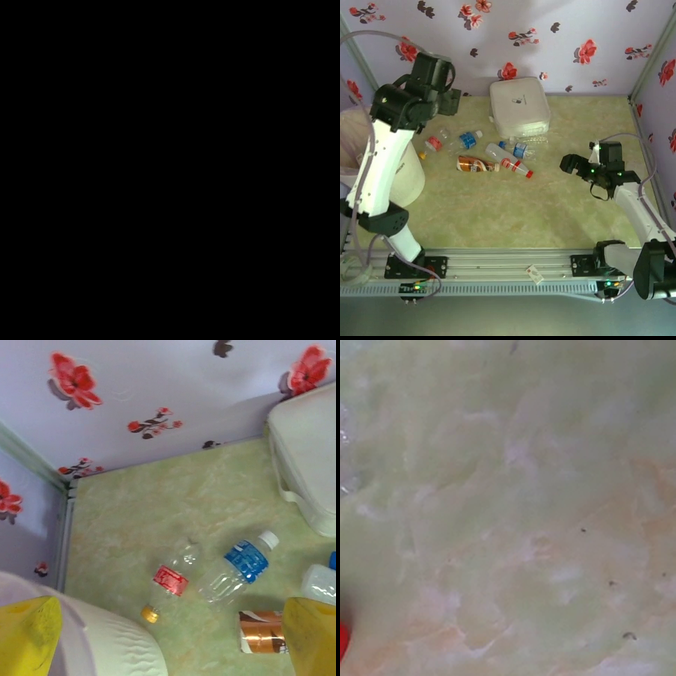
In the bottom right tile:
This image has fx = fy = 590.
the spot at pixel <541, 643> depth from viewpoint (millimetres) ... 219
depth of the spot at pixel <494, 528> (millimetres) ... 237
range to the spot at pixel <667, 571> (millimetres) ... 203
